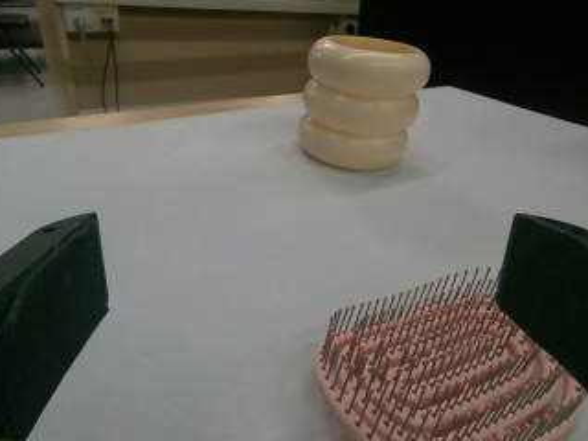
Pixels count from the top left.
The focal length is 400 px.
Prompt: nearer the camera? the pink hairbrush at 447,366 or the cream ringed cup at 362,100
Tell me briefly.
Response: I'd say the pink hairbrush.

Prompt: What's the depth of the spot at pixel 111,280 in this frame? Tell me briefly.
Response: About 212 millimetres.

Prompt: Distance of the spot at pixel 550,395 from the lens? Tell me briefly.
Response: Its depth is about 171 millimetres.

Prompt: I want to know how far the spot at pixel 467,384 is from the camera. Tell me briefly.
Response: It's about 166 millimetres away.

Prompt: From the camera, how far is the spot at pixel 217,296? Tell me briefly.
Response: The camera is 213 millimetres from the spot at pixel 217,296.

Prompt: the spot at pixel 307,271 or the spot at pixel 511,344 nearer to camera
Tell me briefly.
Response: I'd say the spot at pixel 511,344.

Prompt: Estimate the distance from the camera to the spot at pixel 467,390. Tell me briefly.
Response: Around 163 millimetres.

